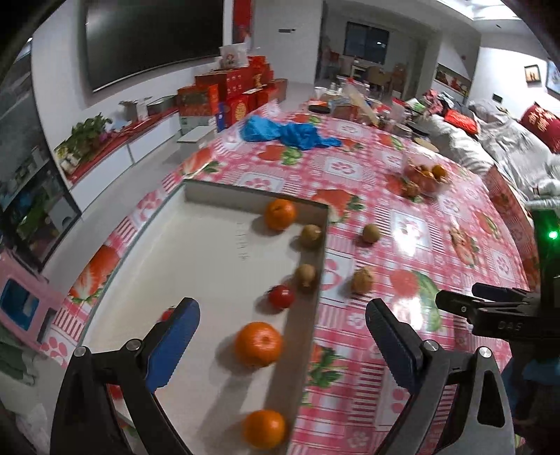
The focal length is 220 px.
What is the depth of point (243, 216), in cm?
28.4
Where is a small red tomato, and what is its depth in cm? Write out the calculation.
Location: (281, 296)
Edges: (272, 287), (289, 307)
Apparent span = sqrt((289 - 272)**2 + (307 - 287)**2) = 26 px
Physical span ~ 2.4 cm
Depth = focal length * physical span / apparent span = 220 * 2.4 / 26 = 20.3 cm
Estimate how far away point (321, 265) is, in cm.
21.2
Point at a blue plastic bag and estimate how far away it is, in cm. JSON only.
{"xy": [287, 133], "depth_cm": 45.4}
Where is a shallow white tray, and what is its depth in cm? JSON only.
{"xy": [196, 252], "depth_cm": 24.2}
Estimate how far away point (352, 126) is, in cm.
56.0
